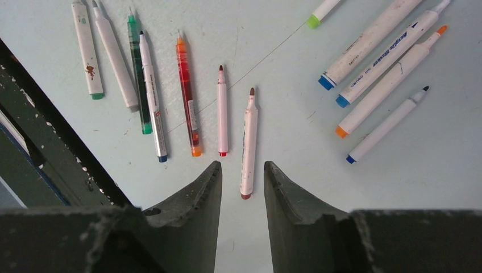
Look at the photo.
Question: Need the left-right offset of the white pen at (153,102) wrt the fingertips. Answer in cm. Format: JSON Count right as positive.
Answer: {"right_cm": -8.9}

Question: Need the left-right offset of the blue pen cap at (342,102) wrt the fingertips. Answer in cm. Format: JSON Positive means right.
Answer: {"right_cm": 8.6}

Question: How much does the wrist need to advance for the fingertips to be even with the blue pen cap at (342,102)? Answer in cm. Format: JSON
Answer: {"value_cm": 7.5}

Question: Along the approach axis only, how far from the fingertips to the white pen at (153,102)? Answer in cm. Format: JSON
Answer: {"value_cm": 10.1}

